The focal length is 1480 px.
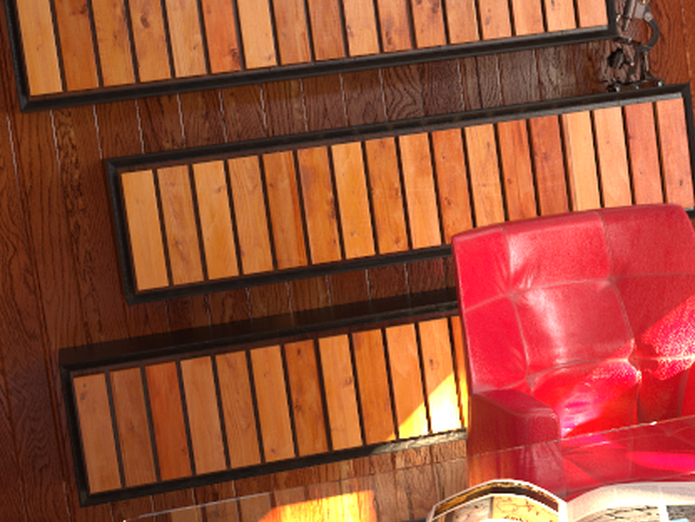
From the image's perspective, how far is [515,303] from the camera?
3.33m

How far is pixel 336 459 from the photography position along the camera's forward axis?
13.4 feet

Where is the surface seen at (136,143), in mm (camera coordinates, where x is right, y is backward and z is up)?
(-598, -4211, 334)

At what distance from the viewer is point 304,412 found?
13.2ft

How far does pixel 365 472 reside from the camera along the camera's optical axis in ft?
14.5

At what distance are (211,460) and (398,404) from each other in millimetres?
532

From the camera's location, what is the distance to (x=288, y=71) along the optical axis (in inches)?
157

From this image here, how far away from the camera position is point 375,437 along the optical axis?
4.08m

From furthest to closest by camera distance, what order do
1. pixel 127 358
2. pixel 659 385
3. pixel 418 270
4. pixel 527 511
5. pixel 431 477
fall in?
pixel 418 270 > pixel 127 358 > pixel 659 385 > pixel 431 477 > pixel 527 511

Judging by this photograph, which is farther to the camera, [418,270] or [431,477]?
[418,270]

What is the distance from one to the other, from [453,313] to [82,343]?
106 centimetres

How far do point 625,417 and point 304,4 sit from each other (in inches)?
55.7

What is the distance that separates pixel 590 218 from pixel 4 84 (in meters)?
1.74

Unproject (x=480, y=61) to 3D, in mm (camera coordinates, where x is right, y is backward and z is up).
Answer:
(394, -4377, 592)

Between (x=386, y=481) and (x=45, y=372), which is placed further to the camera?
(x=45, y=372)

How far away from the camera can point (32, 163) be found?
416 cm

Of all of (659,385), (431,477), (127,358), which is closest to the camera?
(431,477)

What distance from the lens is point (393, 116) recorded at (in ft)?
14.2

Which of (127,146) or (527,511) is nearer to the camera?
(527,511)

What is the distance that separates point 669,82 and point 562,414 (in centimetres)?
150

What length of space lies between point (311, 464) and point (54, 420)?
76 centimetres

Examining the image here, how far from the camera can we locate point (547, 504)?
2.15 metres

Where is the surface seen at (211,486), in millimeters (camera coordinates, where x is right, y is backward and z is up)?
(-395, -4328, -653)
